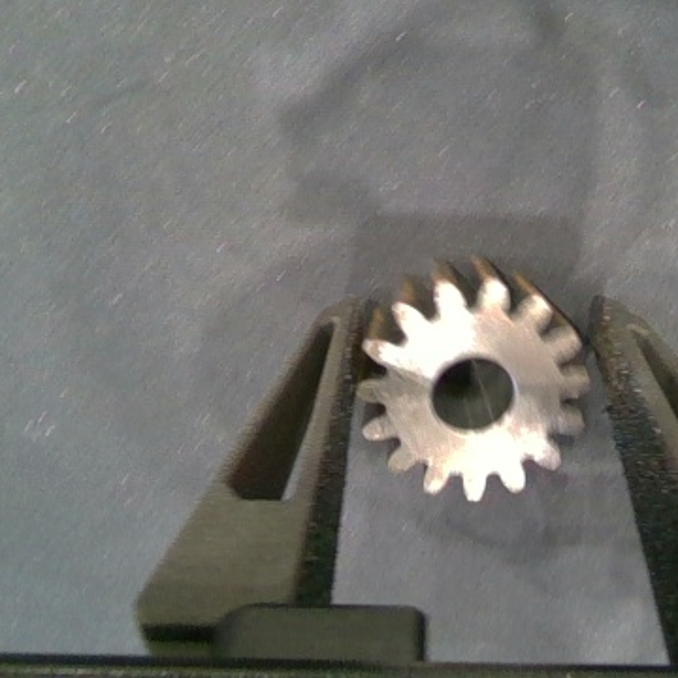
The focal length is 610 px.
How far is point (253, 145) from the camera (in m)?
0.120
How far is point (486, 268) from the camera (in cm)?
12.1
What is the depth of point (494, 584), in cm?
15.5
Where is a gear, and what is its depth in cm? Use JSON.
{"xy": [479, 385], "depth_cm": 12.1}
